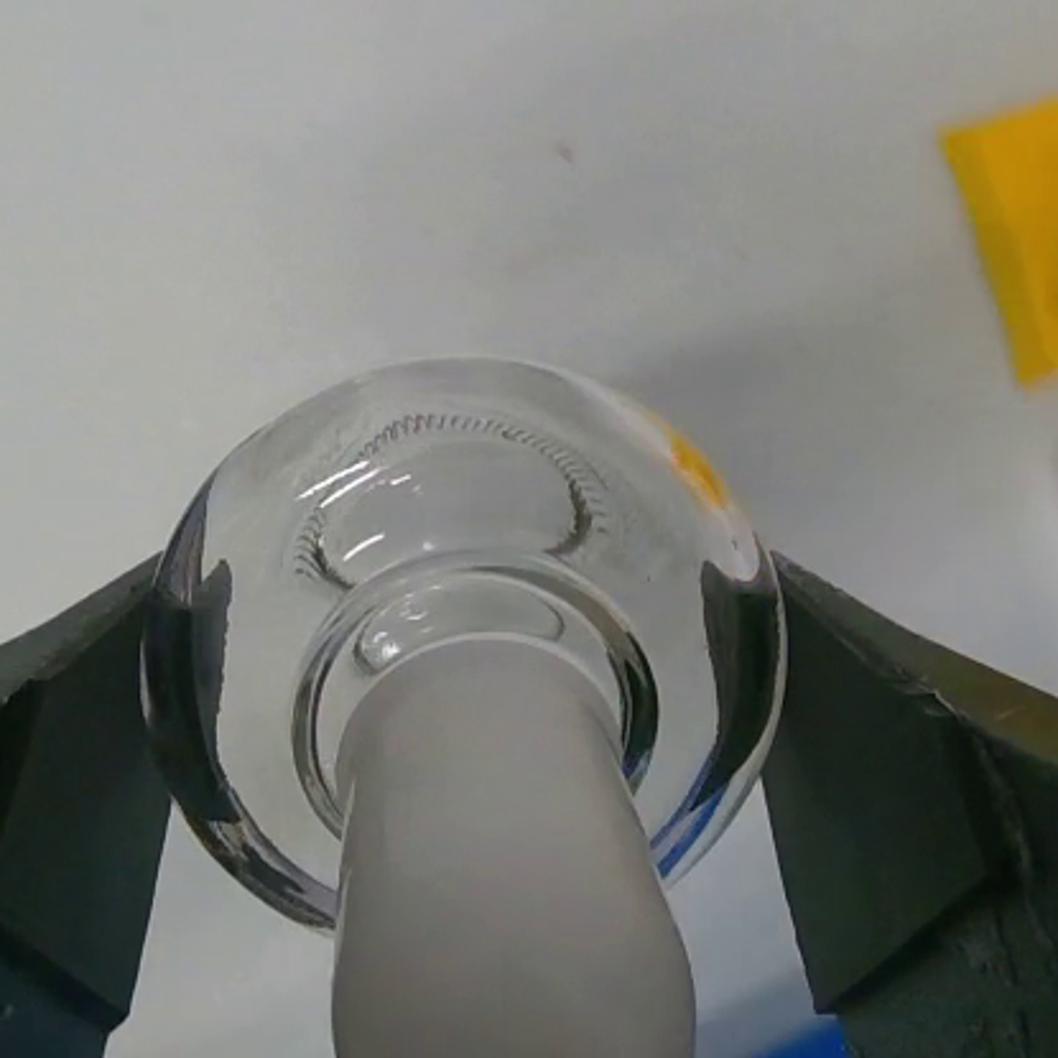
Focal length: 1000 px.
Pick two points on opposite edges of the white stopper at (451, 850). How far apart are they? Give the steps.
True size: about 2.6 cm
Edge pixels: (342, 850), (646, 850)
Size in the image = 646 - 342 = 304 px
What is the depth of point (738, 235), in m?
0.29
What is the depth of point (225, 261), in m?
0.30
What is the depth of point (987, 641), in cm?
29.2
